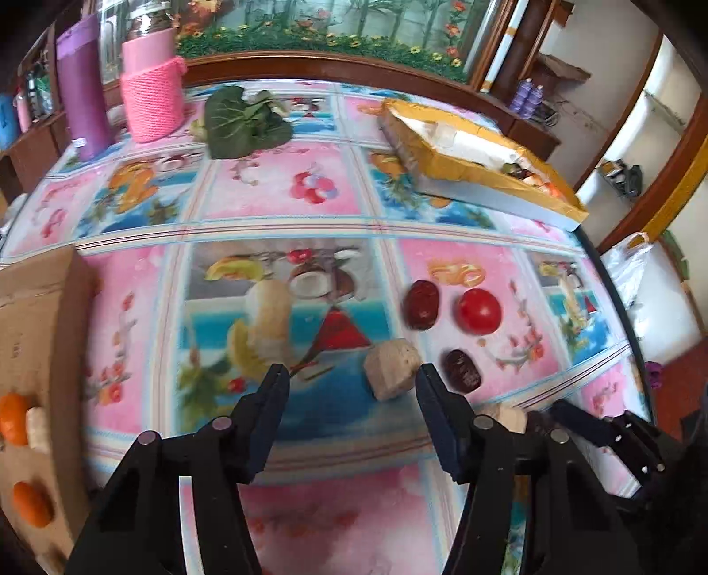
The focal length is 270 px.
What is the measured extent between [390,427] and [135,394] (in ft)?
0.462

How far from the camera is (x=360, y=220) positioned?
0.664 ft

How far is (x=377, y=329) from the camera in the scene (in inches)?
6.20

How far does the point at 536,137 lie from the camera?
1004 mm

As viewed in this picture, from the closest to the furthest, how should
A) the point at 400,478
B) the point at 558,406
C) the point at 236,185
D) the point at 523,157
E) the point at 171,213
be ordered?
the point at 400,478 → the point at 558,406 → the point at 171,213 → the point at 236,185 → the point at 523,157

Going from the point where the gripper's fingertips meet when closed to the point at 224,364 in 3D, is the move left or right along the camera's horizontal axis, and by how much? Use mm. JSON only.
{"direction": "left", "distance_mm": 67}

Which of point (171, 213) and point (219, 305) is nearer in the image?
point (219, 305)

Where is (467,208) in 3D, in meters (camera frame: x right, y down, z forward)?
(0.118, -0.091, 0.250)

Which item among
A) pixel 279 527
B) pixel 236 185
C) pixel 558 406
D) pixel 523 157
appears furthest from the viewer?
pixel 523 157

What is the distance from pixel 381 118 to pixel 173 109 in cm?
26.8

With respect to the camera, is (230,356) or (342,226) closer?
(230,356)

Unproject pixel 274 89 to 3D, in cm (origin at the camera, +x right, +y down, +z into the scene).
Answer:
(-12.1, -32.0, 31.5)

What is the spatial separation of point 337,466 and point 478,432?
0.075 metres

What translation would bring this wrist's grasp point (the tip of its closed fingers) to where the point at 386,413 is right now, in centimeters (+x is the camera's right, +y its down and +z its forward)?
(1.8, 2.6, 0.3)

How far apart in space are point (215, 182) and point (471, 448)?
0.814 feet

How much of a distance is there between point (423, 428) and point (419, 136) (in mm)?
235

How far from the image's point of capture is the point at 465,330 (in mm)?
170

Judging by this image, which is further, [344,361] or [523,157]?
[523,157]

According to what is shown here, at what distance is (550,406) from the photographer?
152 mm

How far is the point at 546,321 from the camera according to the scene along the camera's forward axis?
0.634 ft

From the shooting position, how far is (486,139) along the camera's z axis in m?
0.354

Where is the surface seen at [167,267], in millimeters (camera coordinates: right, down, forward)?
(-121, -20, 148)

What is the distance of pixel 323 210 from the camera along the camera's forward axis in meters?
0.200

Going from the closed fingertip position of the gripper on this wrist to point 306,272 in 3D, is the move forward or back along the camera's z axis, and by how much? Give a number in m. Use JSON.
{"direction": "forward", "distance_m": 0.037}

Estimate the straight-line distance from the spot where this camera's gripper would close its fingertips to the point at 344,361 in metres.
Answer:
0.014

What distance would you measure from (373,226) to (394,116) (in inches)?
6.44

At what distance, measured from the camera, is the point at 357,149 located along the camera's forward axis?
0.873 ft
